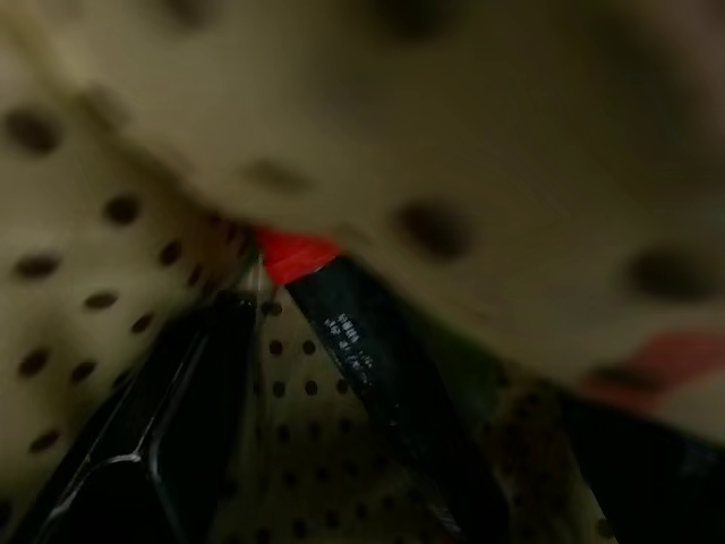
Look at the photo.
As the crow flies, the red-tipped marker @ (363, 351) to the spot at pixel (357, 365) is 0.003 metres.
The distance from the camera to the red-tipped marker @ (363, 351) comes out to 0.081 metres.
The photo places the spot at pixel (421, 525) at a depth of 0.097 metres.
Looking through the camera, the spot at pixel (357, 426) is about 0.101 metres away.
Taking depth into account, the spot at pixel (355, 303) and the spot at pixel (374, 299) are 0.004 metres apart.
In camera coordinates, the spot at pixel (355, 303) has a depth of 0.081 metres.
